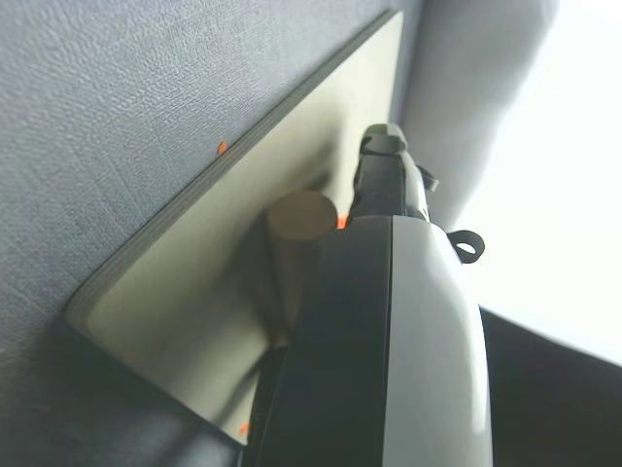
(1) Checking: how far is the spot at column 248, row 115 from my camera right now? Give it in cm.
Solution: 10cm.
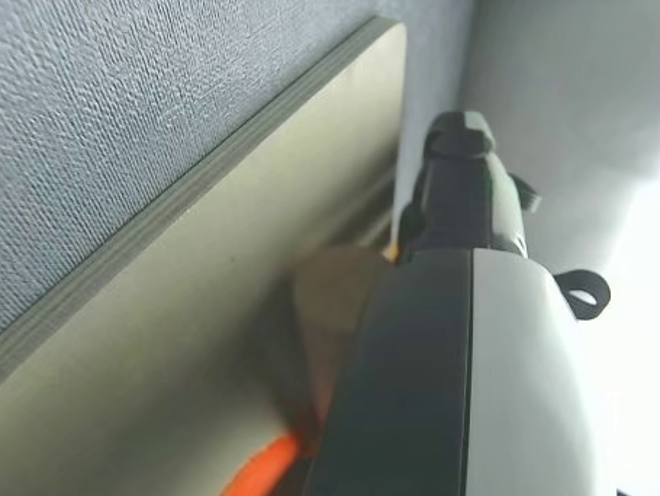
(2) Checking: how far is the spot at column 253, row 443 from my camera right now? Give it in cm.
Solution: 14cm.
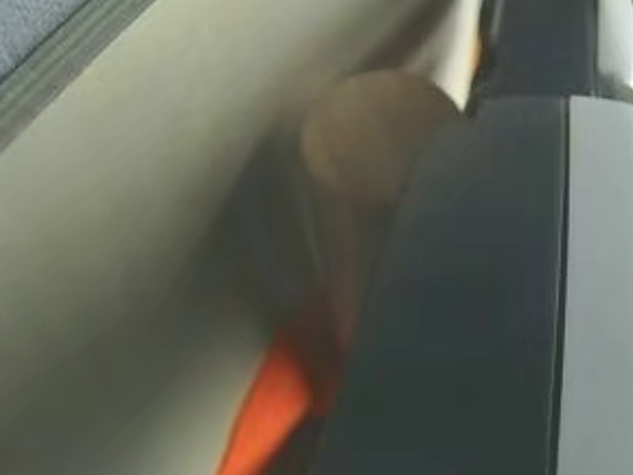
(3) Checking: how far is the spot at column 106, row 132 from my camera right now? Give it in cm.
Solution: 8cm.
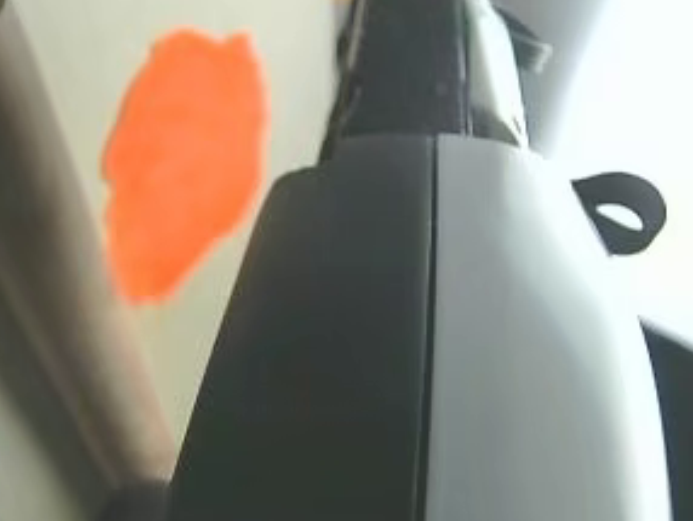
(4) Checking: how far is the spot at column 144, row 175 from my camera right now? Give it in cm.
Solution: 24cm.
